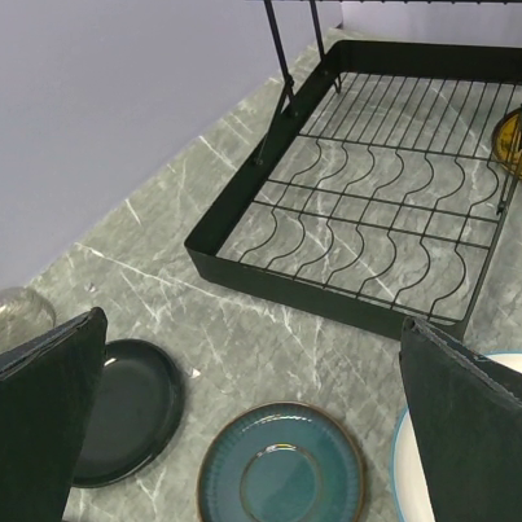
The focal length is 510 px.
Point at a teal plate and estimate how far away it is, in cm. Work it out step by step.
Location: (281, 473)
Opposite edges: (198, 488), (363, 488)
Apparent size = 363 - 198 = 165 px
Physical size ≈ 13.8 cm
Depth = focal length × physical size / apparent size = 510 × 13.8 / 165 = 42.7 cm
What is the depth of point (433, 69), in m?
0.677
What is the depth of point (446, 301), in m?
0.497
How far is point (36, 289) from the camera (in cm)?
64.5
